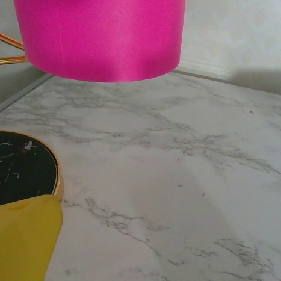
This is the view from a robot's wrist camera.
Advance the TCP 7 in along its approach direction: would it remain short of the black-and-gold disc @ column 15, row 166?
no
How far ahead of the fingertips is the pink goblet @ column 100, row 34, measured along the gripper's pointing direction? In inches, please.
approximately 1.3 in
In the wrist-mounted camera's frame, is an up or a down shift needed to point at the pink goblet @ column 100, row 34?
up
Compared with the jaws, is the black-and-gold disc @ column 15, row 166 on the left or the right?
left
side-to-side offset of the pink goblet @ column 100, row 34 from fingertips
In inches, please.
left by 1.3 in
